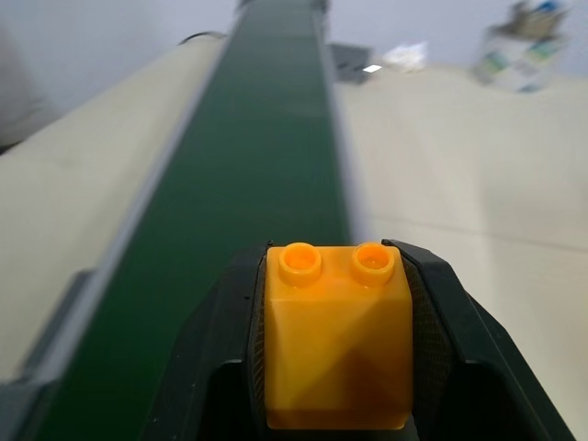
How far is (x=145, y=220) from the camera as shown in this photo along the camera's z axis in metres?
0.12

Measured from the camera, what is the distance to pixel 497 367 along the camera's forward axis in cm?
5.3

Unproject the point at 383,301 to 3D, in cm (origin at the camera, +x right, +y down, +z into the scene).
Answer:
(1.7, 1.5, 6.9)

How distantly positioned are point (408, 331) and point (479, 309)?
1.4 centimetres

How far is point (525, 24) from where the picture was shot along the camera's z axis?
42.1cm

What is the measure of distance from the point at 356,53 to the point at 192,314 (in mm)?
450

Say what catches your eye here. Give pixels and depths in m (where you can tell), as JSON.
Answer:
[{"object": "block", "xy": [338, 349], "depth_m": 0.069}, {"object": "conveyor", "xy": [247, 184]}]

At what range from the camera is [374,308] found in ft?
0.23

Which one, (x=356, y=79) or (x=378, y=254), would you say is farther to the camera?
(x=356, y=79)

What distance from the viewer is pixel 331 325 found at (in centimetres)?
6.9

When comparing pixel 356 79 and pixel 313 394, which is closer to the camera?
pixel 313 394

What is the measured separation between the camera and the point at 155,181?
14.1 cm

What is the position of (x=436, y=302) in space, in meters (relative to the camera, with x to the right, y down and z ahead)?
(0.025, 0.014, 0.062)

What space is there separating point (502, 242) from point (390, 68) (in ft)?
1.13

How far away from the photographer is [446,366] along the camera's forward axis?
56 mm

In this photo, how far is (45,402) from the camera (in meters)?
0.08
